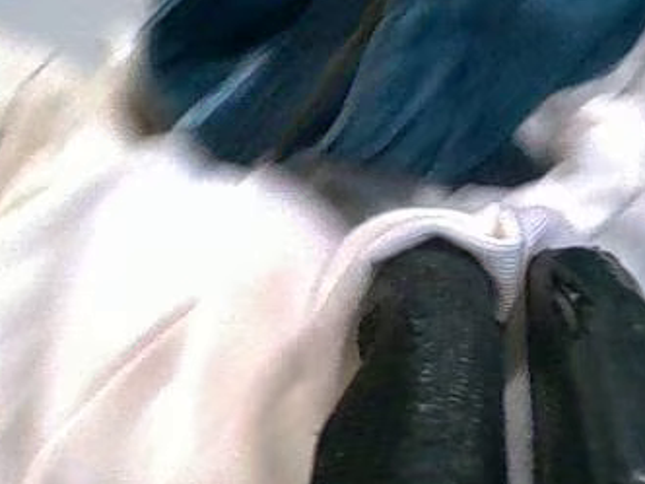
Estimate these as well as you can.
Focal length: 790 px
[INFO] measured depth of pixel (237, 102): 22 cm
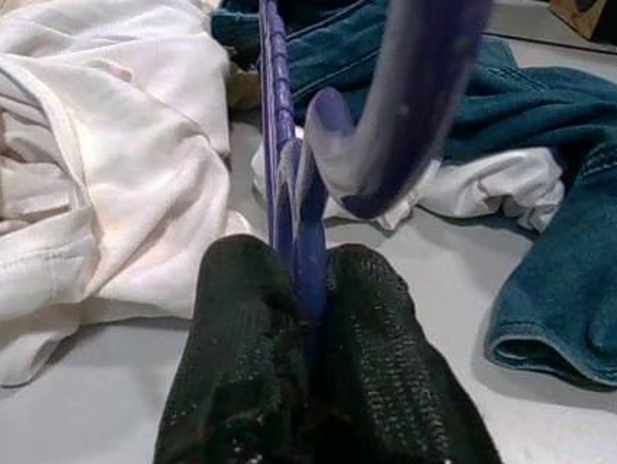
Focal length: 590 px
[INFO] measured depth of pixel (479, 214): 33 cm
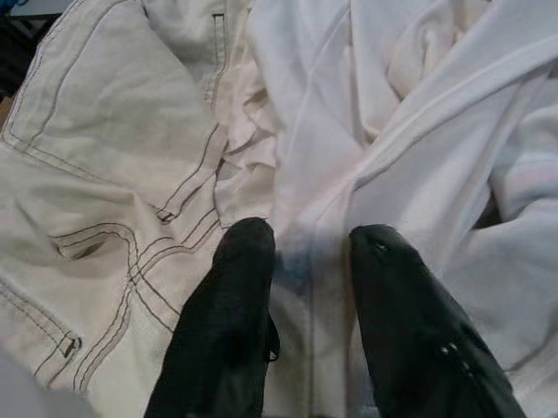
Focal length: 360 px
[INFO] measured depth of pixel (316, 134): 14 cm
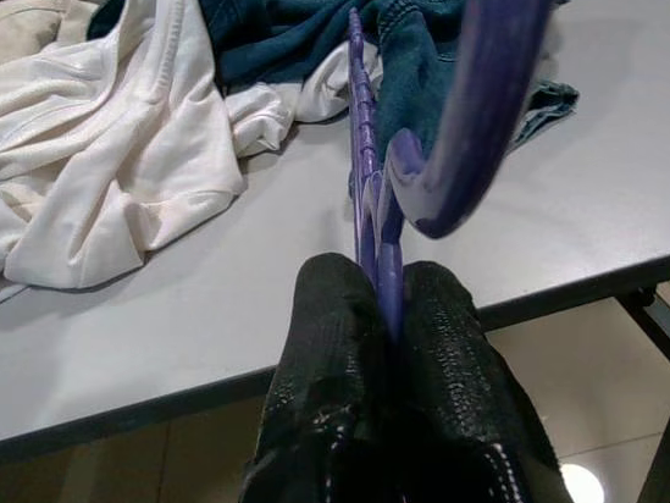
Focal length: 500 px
[INFO] measured depth of pixel (29, 335): 25 cm
